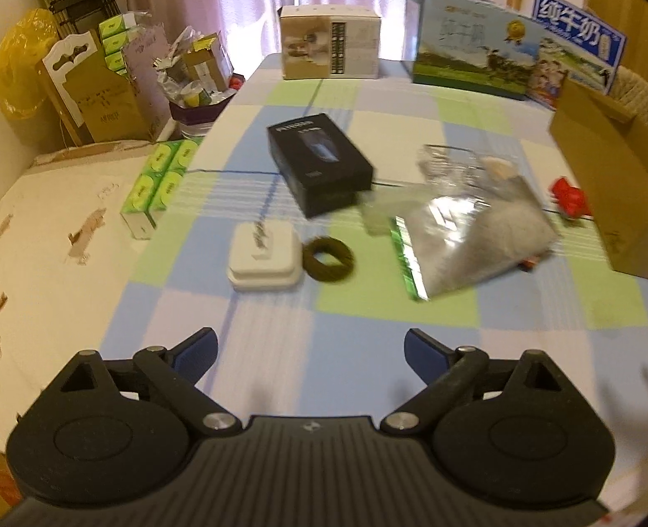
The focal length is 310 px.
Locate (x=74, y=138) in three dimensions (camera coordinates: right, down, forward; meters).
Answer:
(-1.010, -0.503, 0.887)

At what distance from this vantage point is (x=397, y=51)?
122.3cm

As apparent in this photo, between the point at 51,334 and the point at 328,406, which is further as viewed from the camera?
the point at 51,334

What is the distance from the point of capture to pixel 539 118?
48.7 centimetres

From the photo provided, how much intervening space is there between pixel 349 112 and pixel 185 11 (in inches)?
55.00

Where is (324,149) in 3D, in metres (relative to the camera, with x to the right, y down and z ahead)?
(0.001, -0.123, 0.322)

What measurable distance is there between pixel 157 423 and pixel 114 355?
240mm

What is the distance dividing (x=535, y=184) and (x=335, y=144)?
29.8 cm

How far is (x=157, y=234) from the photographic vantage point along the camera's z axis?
31.1 centimetres

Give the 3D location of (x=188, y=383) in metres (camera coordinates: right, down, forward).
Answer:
(-0.036, 0.032, 0.073)

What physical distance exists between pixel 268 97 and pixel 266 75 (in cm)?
10.7

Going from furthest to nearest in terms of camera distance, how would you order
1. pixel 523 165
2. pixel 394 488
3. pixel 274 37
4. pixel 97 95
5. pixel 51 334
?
pixel 274 37
pixel 97 95
pixel 51 334
pixel 523 165
pixel 394 488

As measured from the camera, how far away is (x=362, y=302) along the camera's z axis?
0.881 feet

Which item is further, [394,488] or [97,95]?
[97,95]

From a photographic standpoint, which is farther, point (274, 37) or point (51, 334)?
point (274, 37)

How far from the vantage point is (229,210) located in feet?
1.08

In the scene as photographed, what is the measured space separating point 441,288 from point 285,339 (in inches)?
5.68

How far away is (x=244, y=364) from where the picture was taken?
9.24 inches

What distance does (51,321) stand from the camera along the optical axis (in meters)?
0.53

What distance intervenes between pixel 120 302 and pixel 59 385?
9.45 inches

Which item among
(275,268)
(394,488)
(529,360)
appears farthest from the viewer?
(275,268)

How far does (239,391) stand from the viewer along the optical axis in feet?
0.73

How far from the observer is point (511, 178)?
274 mm
